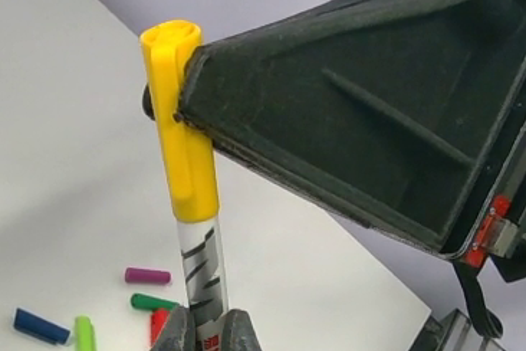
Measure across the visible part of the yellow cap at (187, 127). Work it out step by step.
Actual span ≈ 4.3 cm
Edge pixels: (168, 21), (204, 218)
Span in pixels = √((204 − 168)² + (218 − 21)²) = 200 px
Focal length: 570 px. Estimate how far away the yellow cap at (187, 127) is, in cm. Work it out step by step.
Depth = focal length × actual span ÷ span in pixels = 570 × 4.3 ÷ 200 = 12.3 cm
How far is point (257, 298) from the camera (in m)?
0.556
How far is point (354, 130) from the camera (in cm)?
13.5
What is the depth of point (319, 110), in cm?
12.8
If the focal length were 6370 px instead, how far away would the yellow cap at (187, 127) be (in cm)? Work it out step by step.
Depth = focal length × actual span ÷ span in pixels = 6370 × 4.3 ÷ 200 = 137.0 cm
